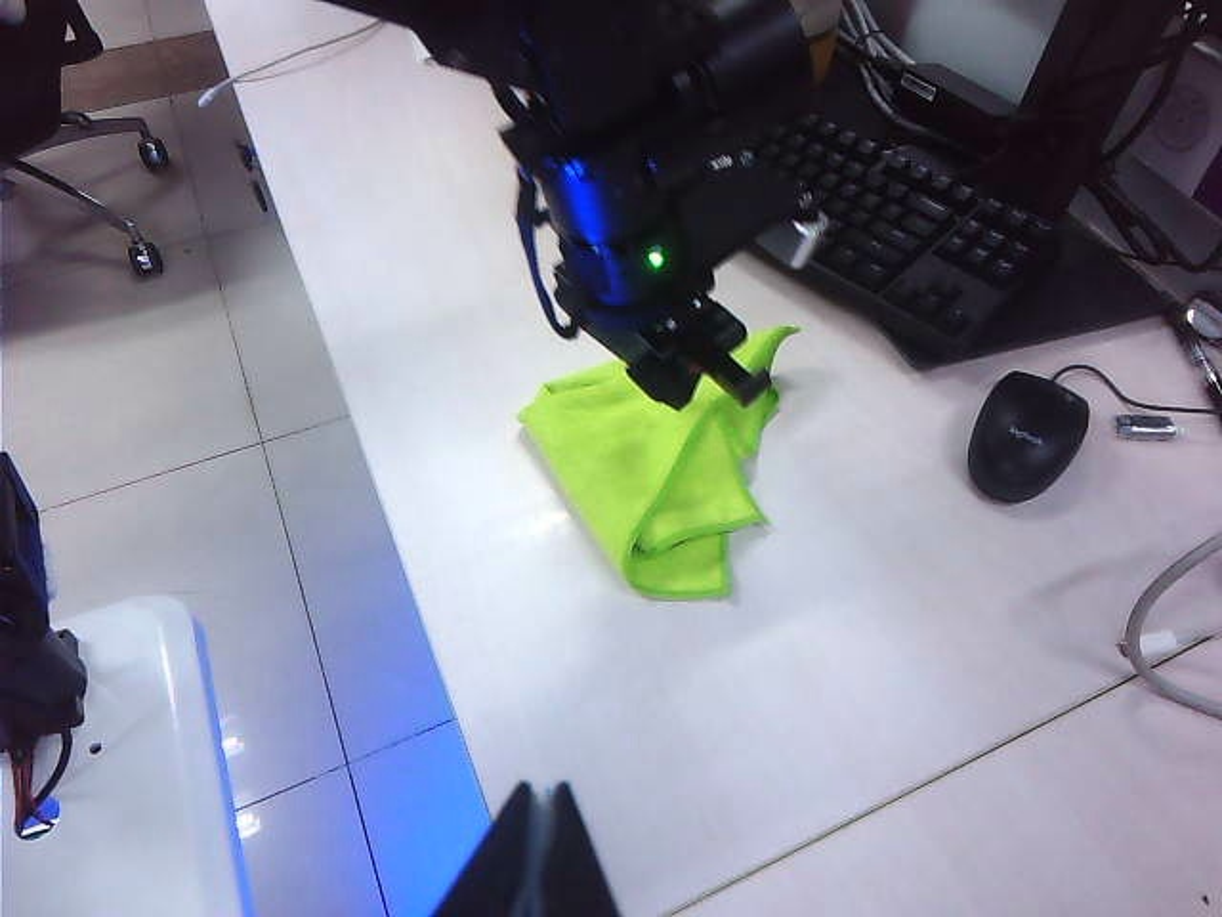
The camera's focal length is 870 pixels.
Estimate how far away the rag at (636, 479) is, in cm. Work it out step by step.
True size ≈ 13.0 cm
Edges: (546, 468), (754, 495)
Apparent size = √((754 - 546)² + (495 - 468)²) = 210 px
Depth = focal length · true size / apparent size = 870 · 13.0 / 210 = 53.9 cm
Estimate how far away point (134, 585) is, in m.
1.356
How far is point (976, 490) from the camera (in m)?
0.552
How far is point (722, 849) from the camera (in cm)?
41.7
